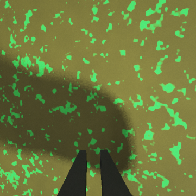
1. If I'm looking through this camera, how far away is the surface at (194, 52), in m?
It's about 0.132 meters away.
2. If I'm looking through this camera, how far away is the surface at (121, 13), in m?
It's about 0.145 meters away.
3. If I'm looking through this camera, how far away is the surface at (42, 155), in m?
It's about 0.188 meters away.
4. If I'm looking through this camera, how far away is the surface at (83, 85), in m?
It's about 0.164 meters away.
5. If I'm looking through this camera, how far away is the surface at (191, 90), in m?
It's about 0.136 meters away.
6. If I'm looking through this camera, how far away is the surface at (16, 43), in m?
It's about 0.182 meters away.
